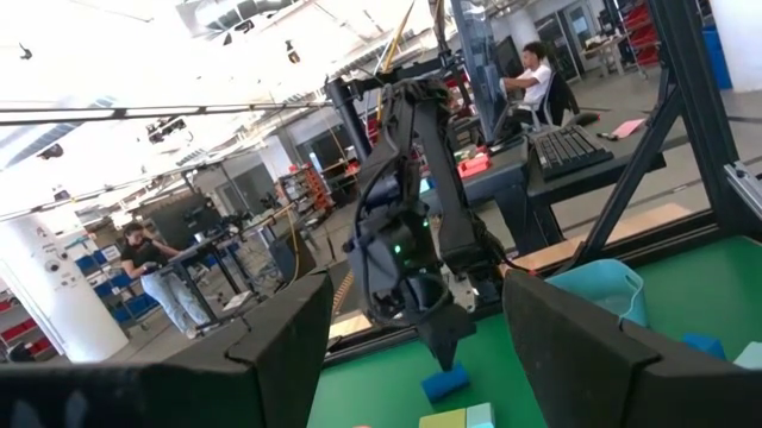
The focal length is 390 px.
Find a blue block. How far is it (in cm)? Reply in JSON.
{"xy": [443, 382], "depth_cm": 51.7}
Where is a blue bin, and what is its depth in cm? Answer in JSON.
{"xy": [601, 281], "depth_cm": 54.2}
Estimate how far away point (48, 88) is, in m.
3.287
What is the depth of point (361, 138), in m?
1.092
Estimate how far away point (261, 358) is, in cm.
6.0
